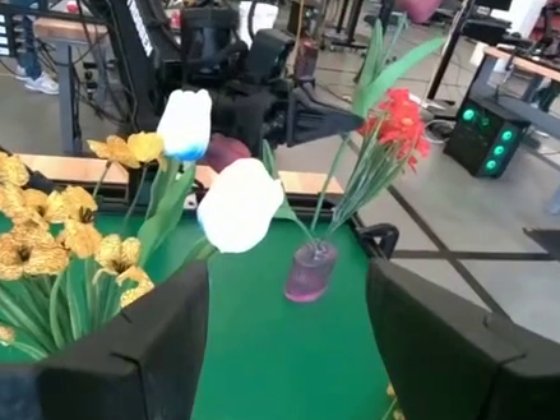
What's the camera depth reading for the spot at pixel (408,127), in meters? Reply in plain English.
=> That's 0.50 m.
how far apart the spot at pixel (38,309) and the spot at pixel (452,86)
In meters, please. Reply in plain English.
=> ~4.79 m
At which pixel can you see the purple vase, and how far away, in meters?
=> (311,273), 0.55 m
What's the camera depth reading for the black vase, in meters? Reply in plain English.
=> This photo doesn't show any black vase.
